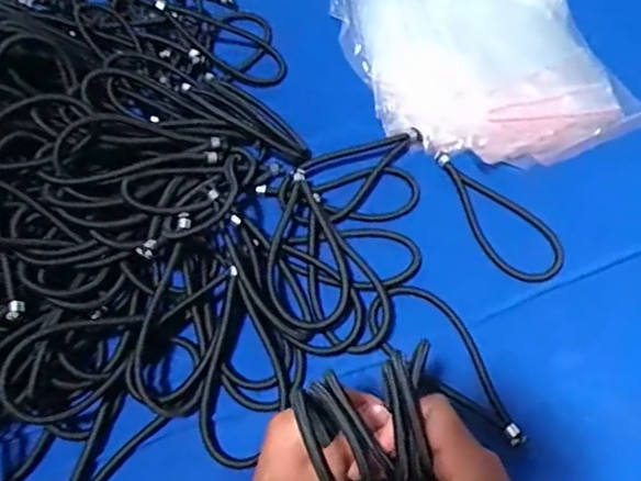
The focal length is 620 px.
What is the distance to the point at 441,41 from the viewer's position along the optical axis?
676mm

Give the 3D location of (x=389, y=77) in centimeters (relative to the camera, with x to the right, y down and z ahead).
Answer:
(7.8, -18.5, 70.3)

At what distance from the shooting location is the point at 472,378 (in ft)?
1.77

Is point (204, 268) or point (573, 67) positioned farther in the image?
point (573, 67)

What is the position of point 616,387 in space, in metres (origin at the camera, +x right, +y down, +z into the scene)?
(0.253, 0.125, 0.529)

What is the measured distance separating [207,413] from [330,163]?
27.7 centimetres

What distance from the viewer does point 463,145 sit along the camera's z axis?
25.61 inches

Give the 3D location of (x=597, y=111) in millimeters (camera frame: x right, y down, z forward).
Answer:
(292, -136, 652)

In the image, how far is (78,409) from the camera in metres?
0.50

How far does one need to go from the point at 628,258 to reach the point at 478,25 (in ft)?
1.02

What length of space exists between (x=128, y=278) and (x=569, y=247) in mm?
414

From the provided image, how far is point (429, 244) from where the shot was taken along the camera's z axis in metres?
0.60

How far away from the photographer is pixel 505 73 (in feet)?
2.16

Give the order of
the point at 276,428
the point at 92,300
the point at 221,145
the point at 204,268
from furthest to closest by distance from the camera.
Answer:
the point at 221,145 → the point at 204,268 → the point at 92,300 → the point at 276,428

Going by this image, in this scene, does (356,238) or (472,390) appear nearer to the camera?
(472,390)

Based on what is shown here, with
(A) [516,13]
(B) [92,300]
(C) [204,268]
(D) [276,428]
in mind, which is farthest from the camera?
(A) [516,13]

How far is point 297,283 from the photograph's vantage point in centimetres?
57.7

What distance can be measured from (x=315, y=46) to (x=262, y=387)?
0.43 meters

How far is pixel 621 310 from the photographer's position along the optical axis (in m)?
0.55

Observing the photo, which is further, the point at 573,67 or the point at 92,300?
the point at 573,67

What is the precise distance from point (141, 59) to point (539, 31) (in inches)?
18.15

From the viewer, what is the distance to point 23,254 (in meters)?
0.52

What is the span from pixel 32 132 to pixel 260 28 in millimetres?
324
